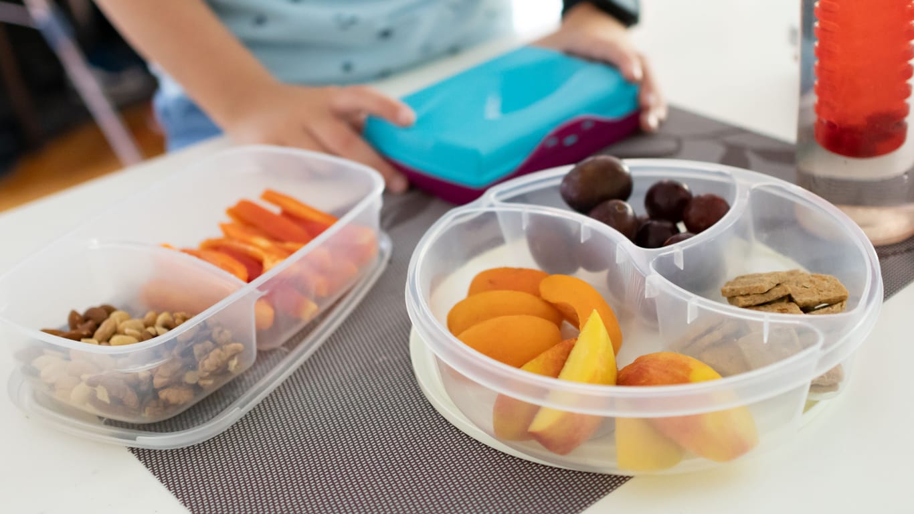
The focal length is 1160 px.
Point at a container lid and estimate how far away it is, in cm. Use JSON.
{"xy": [500, 114], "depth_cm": 69.3}
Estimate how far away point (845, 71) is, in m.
0.54
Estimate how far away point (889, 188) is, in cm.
55.7
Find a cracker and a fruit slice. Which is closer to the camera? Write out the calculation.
Cracker: pixel (755, 282), depth ≈ 50.3 cm
Fruit slice: pixel (577, 371), depth ≈ 45.6 cm
Depths: 45.6 < 50.3
Closer: fruit slice
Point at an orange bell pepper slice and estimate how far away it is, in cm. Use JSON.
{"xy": [267, 222], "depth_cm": 61.8}
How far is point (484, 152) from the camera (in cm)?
64.8
